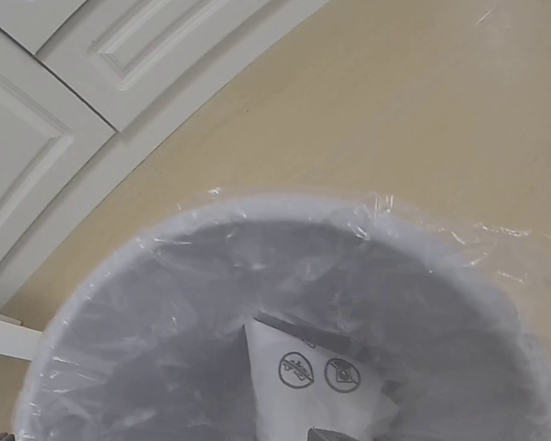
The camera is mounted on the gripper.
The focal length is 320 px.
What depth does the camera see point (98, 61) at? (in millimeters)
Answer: 389 mm
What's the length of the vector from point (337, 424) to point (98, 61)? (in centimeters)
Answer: 49.9 cm
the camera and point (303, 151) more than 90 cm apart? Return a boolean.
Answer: false
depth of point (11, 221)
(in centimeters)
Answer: 41.6 cm
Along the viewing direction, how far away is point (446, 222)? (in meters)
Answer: 0.348 m
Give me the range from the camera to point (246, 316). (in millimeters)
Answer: 186 mm
